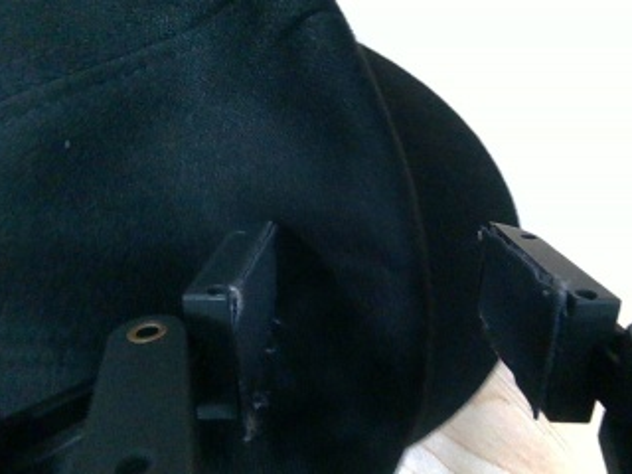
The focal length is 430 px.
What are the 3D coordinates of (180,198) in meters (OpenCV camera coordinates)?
(-0.044, -0.013, 0.142)

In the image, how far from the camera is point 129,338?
0.071m

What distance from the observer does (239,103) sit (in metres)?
0.140

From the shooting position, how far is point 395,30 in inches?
6.44

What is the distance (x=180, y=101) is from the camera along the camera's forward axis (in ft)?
0.454

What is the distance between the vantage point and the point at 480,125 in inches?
6.58

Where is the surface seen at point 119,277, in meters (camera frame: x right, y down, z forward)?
(-0.063, 0.013, 0.141)

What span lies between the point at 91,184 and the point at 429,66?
128mm

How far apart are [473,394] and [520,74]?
0.128 m

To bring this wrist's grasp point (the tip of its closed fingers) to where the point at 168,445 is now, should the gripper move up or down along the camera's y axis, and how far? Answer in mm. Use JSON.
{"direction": "down", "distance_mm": 18}

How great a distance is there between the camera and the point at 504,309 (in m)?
0.094

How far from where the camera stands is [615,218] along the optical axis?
0.171 meters

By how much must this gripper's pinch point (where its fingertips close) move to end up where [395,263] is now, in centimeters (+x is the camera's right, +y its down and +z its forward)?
(1.4, 0.3, 3.6)

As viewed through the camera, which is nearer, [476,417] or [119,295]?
[119,295]

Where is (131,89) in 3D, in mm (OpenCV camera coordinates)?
(-57, -46, 136)

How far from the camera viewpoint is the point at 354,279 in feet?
0.486

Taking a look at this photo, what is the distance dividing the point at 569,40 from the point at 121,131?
0.172 meters

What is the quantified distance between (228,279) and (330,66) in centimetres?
8.9

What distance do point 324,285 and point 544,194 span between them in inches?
3.85

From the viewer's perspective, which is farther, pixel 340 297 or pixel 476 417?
pixel 476 417

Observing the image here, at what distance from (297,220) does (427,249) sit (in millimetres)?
50

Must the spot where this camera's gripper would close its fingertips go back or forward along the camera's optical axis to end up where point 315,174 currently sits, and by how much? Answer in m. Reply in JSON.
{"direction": "forward", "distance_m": 0.031}

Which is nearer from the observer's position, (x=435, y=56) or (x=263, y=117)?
(x=263, y=117)

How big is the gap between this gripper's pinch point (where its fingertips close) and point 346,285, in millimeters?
38

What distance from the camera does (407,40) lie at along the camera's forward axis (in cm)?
16.4
